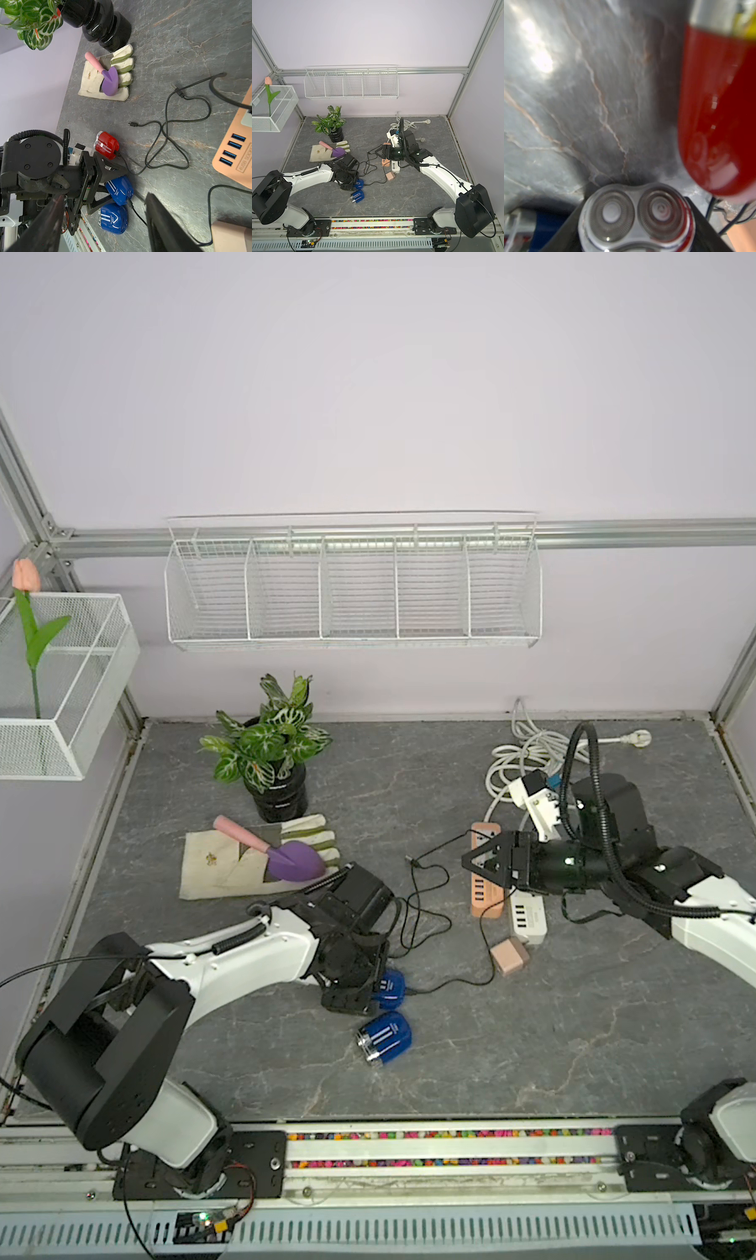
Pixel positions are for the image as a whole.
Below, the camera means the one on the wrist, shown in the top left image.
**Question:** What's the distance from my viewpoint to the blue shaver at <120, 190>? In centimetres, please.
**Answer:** 29.0

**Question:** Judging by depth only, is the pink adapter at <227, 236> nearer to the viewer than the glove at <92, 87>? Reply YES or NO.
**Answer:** YES

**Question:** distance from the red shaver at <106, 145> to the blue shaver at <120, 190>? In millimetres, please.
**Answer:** 100

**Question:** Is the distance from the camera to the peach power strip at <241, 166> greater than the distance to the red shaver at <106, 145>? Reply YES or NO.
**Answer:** NO

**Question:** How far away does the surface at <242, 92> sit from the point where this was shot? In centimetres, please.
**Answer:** 22.7

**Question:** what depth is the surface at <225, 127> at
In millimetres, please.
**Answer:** 233

